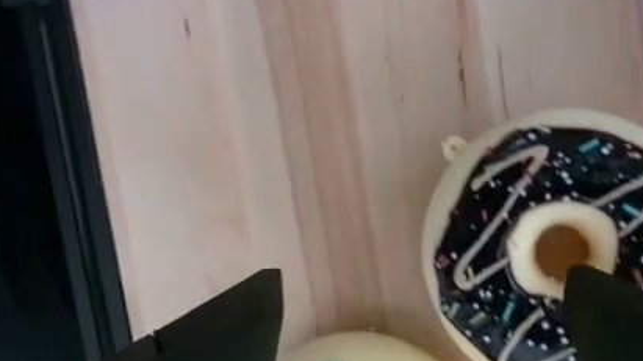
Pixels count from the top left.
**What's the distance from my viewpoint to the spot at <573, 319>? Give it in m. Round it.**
0.10

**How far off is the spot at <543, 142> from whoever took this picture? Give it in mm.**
129

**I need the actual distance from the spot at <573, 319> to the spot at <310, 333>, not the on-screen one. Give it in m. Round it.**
0.10

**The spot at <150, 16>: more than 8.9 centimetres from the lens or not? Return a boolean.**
True

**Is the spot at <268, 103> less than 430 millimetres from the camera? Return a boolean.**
True

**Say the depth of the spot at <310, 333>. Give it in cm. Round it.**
18

